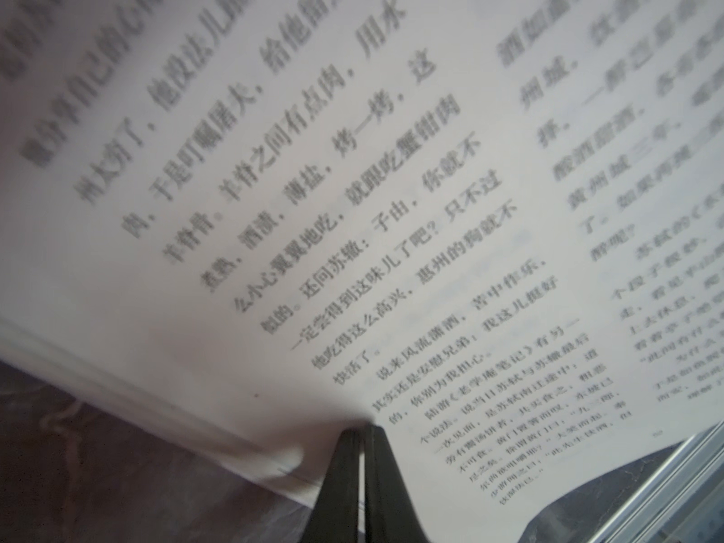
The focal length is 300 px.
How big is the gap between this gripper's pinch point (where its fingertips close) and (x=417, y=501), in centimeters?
4.1

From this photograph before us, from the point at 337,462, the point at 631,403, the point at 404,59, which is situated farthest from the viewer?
the point at 631,403

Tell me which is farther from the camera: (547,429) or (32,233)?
(547,429)

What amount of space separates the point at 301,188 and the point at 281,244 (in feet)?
0.04

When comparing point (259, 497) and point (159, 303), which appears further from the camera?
point (259, 497)

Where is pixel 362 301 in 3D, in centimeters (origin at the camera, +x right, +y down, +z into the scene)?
(0.0, 0.7, 7.5)

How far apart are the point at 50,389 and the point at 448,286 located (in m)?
0.10

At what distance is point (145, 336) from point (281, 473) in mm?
57

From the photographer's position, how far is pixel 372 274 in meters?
0.07

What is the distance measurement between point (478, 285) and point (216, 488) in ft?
0.31

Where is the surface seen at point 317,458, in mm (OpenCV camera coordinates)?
(-14, 55, 96)

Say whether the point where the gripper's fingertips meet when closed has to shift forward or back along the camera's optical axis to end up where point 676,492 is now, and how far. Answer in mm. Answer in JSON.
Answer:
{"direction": "forward", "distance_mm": 94}

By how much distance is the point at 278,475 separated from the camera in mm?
95

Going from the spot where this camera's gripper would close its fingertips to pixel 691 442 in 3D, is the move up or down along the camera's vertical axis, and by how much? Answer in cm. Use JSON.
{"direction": "down", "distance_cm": 4.3}

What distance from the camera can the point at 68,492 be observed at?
0.08 metres

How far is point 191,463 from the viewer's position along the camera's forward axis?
0.282 ft

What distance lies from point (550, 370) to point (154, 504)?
0.12m

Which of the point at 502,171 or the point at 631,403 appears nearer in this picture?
the point at 502,171

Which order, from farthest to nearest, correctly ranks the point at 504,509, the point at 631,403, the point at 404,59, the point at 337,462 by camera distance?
the point at 504,509 > the point at 631,403 > the point at 337,462 > the point at 404,59

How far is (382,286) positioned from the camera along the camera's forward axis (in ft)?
0.24

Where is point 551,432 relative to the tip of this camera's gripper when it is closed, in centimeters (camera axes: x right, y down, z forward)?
(6.7, 0.4, 1.2)

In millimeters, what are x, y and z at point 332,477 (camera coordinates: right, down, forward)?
(-7, 46, 73)

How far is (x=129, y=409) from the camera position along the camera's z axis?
0.248ft

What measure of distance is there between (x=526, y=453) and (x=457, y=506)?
1.37 inches

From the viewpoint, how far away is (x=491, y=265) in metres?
0.07

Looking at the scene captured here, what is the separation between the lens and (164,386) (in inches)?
2.96

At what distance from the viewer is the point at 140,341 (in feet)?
0.23
